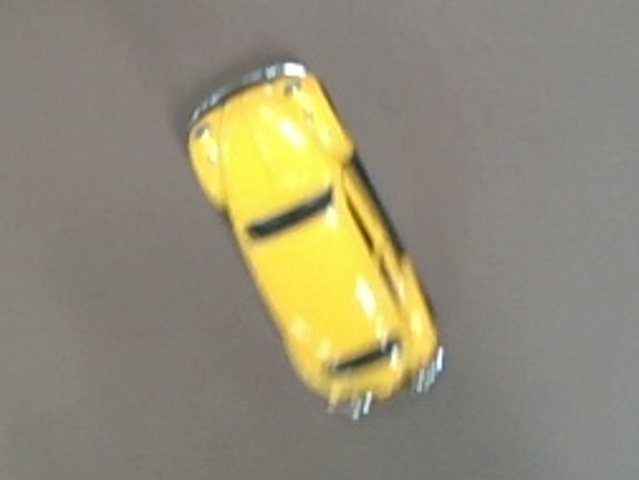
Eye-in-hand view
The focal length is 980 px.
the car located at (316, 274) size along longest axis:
106 mm.
